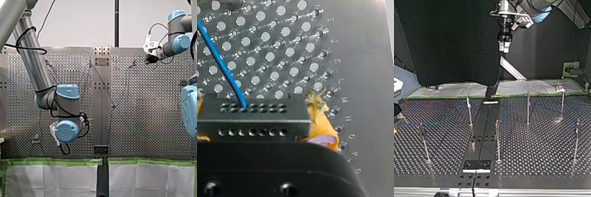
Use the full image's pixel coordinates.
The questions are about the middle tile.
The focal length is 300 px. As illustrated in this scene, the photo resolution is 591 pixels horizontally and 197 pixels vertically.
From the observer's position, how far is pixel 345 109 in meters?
0.350

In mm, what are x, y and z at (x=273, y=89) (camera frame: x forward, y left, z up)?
(340, 24, 10)

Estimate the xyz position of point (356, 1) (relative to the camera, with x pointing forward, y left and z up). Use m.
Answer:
(0.320, -0.061, 0.099)

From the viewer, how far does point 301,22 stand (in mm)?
323

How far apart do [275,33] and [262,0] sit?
3.7 centimetres

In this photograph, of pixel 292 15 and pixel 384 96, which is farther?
pixel 384 96

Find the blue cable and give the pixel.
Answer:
(209, 44)

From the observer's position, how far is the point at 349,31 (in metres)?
0.328

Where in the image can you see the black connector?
(251, 114)

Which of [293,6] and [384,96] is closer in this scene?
[293,6]

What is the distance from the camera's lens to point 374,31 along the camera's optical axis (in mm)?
330

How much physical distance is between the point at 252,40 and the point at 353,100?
13.0 centimetres

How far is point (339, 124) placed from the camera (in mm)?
354

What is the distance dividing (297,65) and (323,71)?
0.097 feet

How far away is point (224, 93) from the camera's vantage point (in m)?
0.339

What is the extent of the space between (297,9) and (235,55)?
82mm

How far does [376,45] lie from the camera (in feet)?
1.094

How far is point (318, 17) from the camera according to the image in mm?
322

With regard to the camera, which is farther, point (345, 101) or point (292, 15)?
point (345, 101)
